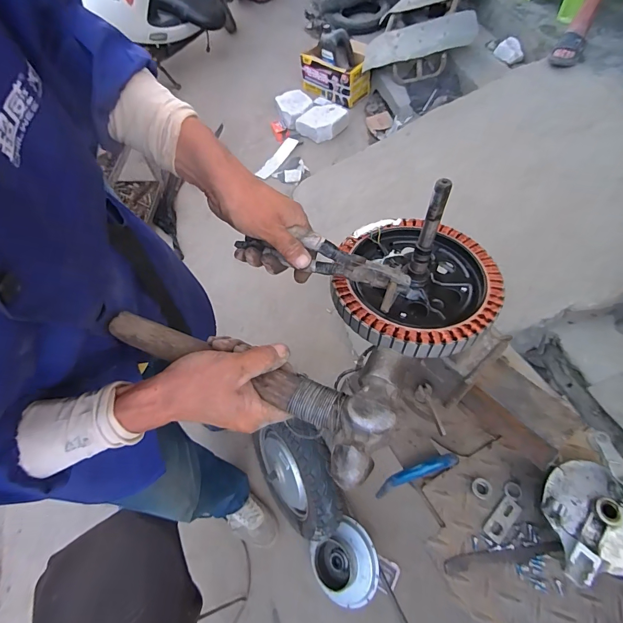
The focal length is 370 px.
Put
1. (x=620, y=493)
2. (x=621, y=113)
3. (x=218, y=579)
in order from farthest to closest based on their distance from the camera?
(x=621, y=113) → (x=218, y=579) → (x=620, y=493)

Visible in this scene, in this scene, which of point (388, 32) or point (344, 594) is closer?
point (344, 594)

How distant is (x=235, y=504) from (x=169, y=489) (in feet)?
1.86

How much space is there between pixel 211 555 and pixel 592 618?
114.9cm

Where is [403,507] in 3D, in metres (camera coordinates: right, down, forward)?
(0.307, 0.654, 1.238)

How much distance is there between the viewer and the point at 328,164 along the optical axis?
6.838ft

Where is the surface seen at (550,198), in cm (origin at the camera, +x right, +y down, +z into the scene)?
(95.1, -44.9, 148.2)

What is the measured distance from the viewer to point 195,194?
2.03m

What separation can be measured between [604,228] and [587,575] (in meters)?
1.32

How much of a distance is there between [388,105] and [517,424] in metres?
2.37

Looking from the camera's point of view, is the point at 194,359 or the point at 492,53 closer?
the point at 194,359

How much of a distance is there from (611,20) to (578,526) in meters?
2.48

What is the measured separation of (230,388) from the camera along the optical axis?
0.32 metres

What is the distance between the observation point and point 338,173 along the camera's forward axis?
2058 millimetres

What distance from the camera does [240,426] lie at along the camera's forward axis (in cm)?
32.8

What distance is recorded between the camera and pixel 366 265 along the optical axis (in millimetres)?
407

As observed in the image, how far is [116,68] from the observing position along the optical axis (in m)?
0.35

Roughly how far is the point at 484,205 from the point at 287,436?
50.42 inches

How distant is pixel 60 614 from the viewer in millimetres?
798

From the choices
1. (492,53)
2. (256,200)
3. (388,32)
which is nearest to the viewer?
(256,200)

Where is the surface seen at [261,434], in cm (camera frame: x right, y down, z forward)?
(-15.5, 37.6, 114.1)

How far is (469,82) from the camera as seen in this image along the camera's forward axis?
1995mm

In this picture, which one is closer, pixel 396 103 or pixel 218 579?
pixel 218 579
